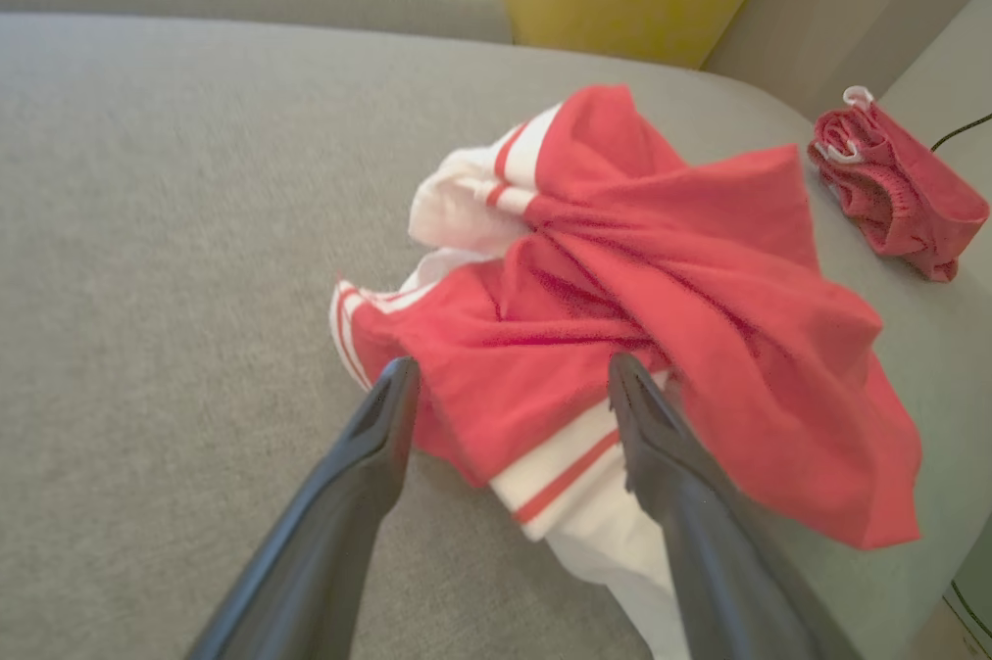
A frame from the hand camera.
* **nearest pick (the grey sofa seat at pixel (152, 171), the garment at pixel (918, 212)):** grey sofa seat
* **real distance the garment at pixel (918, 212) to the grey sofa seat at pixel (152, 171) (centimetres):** 47.8
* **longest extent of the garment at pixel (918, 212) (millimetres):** 151
